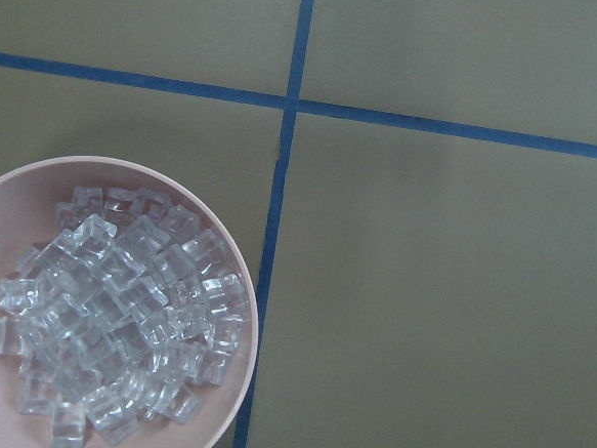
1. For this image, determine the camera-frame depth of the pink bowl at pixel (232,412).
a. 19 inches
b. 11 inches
b
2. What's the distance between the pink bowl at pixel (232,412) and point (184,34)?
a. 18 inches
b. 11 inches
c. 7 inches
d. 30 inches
b
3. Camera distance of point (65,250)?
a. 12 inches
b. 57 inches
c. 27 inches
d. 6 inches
a
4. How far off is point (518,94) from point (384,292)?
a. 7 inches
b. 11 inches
a
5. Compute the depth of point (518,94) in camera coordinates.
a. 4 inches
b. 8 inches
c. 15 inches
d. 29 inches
c
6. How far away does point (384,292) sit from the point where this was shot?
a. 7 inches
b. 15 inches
b
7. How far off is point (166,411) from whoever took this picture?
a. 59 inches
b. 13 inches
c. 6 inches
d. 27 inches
b
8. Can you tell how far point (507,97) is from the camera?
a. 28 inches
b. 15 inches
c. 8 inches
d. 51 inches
b
